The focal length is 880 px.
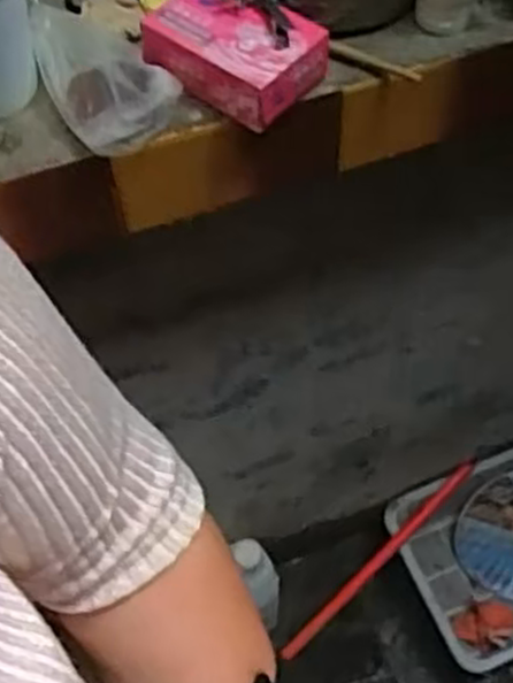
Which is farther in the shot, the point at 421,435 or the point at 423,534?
the point at 423,534

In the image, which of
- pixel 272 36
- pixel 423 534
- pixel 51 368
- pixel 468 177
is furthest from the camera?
pixel 423 534

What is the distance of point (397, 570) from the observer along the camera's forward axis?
1.324 meters

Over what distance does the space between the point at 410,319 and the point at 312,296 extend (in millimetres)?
176

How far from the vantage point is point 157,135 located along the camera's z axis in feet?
1.728

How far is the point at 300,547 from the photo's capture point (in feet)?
4.510

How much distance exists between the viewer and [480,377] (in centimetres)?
115.6

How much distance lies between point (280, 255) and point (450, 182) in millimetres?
165

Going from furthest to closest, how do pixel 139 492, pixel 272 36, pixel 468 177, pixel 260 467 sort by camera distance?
pixel 260 467
pixel 468 177
pixel 272 36
pixel 139 492

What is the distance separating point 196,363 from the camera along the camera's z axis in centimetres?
89.1

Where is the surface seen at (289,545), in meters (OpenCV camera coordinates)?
(0.052, 0.316, 1.375)

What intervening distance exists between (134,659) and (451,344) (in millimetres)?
731

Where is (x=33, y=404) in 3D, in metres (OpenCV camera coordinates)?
(-0.070, 0.020, 0.281)

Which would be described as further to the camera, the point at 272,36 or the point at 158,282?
the point at 158,282

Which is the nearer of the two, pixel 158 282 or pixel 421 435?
pixel 158 282

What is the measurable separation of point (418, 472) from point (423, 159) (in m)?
0.696

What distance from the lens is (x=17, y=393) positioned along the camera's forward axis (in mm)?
272

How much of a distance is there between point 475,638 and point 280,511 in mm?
367

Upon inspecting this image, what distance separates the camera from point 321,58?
1.763ft

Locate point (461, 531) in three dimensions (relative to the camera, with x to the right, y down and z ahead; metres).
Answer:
(0.327, 0.303, 1.395)

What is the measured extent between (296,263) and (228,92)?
0.862 feet

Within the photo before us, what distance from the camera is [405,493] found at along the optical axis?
132.0 centimetres

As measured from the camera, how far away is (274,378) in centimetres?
91.7
